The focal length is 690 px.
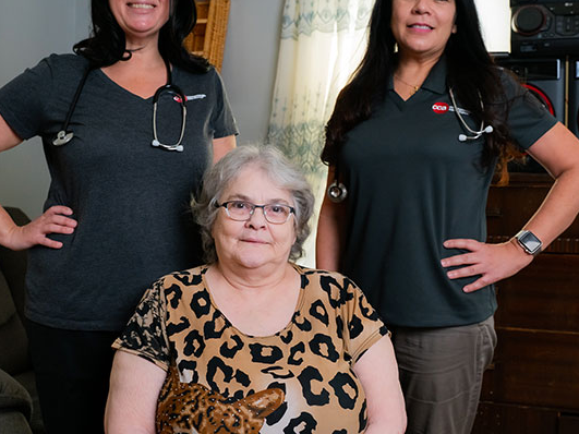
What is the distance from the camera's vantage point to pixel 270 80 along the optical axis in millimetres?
3293

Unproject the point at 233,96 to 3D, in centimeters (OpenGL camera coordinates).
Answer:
(-27, 59, -337)

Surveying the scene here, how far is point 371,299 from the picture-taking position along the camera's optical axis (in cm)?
153

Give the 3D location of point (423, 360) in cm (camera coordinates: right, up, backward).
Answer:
(29, -31, -150)

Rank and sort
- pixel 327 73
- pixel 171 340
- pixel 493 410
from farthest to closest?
1. pixel 327 73
2. pixel 493 410
3. pixel 171 340

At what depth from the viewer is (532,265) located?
2361mm

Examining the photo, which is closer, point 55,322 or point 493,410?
point 55,322

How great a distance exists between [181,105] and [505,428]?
1.62 m

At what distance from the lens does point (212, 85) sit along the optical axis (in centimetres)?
160

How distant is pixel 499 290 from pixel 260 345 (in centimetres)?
133

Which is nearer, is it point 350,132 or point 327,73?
point 350,132

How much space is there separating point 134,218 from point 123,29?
0.44 meters

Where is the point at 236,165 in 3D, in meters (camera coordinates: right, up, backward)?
(-0.11, 0.11, -1.42)

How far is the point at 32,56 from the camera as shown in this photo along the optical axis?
3.26 metres

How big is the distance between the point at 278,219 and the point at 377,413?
0.42 meters

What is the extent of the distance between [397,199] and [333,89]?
1646 mm

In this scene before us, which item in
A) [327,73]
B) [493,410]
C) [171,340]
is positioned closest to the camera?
[171,340]

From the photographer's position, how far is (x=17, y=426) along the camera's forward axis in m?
1.81

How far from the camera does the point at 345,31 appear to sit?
3067 mm

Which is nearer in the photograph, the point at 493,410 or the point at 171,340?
the point at 171,340

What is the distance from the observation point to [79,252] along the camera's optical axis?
1440mm

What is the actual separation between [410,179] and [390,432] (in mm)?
509

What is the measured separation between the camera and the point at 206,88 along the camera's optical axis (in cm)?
158
